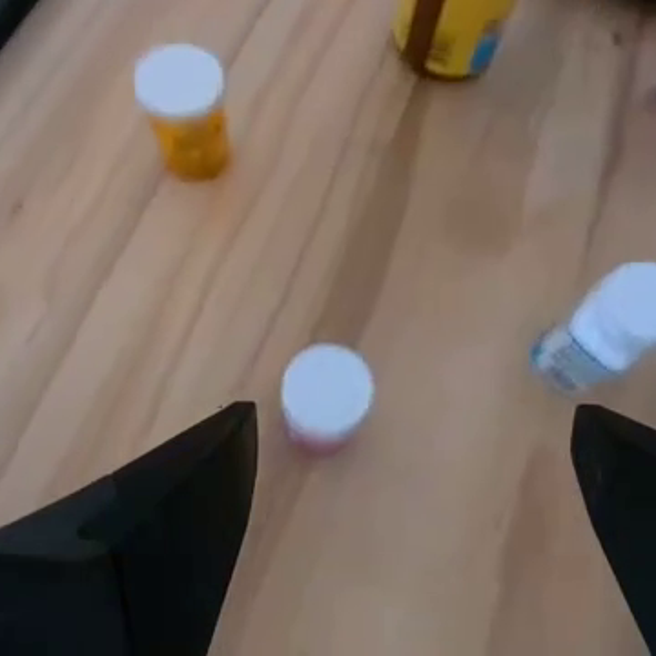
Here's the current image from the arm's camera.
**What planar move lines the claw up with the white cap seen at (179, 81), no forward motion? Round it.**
Left by 4 in, then up by 3 in.

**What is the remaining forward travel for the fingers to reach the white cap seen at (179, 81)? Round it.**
9 in.

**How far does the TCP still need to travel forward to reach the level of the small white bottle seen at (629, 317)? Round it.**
6 in.

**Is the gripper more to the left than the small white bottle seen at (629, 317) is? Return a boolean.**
True

